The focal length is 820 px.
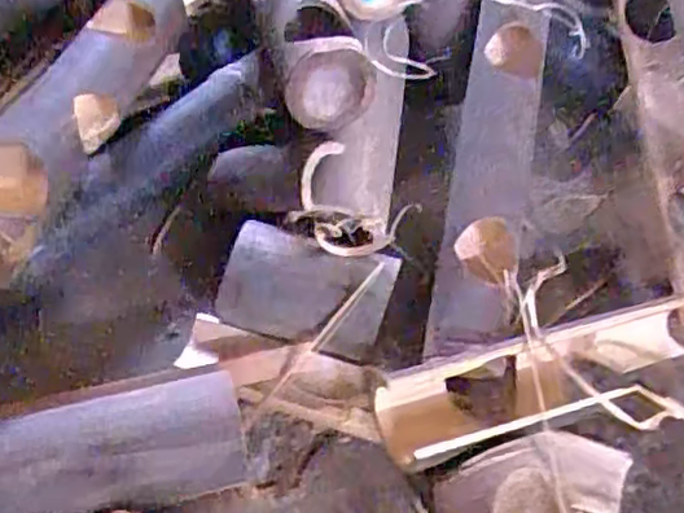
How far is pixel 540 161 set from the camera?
76.2cm

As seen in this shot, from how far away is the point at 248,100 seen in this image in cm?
70.1

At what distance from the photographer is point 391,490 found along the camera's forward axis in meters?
0.599

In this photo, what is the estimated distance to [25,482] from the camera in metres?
0.517

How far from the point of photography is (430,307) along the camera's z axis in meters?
0.635

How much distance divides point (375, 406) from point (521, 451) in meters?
0.107

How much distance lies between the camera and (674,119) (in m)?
0.740

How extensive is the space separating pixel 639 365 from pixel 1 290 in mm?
504

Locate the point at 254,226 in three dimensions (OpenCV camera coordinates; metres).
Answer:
(-0.069, -0.024, 0.637)

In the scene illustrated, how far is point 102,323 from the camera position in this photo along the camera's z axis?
0.651m

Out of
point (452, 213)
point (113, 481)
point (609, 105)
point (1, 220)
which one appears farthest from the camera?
point (609, 105)

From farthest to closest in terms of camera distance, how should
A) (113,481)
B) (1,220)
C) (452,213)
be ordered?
1. (452,213)
2. (1,220)
3. (113,481)

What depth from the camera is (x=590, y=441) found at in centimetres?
61.3

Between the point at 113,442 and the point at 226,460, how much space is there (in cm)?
7.4

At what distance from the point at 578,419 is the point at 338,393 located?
6.96 inches

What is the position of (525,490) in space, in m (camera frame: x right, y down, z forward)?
(0.122, 0.156, 0.557)

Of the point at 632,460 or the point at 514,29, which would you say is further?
the point at 514,29

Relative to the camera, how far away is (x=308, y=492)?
603 millimetres

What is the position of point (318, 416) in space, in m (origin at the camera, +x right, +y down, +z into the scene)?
(-0.018, 0.121, 0.624)

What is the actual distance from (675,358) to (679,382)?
0.021m

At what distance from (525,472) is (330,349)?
0.550 ft

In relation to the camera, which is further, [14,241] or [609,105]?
[609,105]

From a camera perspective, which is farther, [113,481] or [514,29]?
[514,29]
